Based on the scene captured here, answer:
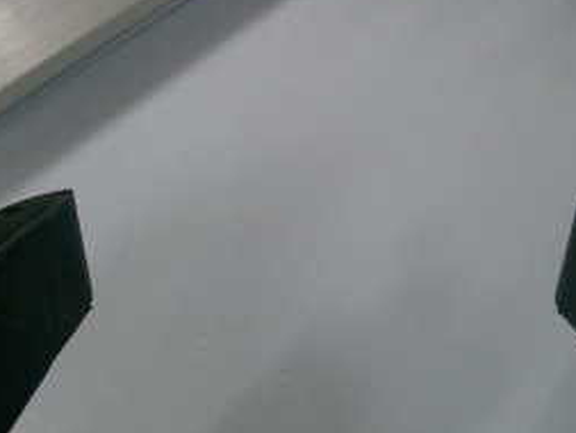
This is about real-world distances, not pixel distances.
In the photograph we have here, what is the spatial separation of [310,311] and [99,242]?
0.271 feet

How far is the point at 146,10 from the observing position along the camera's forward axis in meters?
0.244

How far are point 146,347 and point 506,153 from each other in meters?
0.147

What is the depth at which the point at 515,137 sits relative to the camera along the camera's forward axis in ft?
0.627

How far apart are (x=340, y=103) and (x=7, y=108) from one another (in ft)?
0.478

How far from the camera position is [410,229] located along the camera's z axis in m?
0.172

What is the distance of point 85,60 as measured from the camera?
23.5 cm

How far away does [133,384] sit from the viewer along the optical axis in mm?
150

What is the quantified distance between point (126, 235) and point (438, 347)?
11.5 centimetres

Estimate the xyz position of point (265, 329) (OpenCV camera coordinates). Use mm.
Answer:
(-7, 36, 156)

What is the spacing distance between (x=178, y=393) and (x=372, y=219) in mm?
86

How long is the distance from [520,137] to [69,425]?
186mm

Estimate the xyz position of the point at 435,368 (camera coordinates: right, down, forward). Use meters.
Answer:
(0.044, 0.045, 0.145)

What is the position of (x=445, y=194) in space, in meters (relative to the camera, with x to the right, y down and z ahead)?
(0.057, -0.008, 0.179)

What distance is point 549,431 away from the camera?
0.435 ft

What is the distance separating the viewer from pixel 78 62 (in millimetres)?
232

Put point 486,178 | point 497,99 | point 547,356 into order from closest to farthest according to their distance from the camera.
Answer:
point 547,356 < point 486,178 < point 497,99

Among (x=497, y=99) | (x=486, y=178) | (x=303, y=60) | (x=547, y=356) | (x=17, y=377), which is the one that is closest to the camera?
(x=17, y=377)

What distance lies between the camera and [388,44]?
0.229 meters

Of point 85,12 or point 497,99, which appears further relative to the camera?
point 85,12

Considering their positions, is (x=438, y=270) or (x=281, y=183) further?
(x=281, y=183)

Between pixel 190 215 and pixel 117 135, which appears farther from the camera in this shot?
pixel 117 135

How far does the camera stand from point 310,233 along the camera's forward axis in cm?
17.5
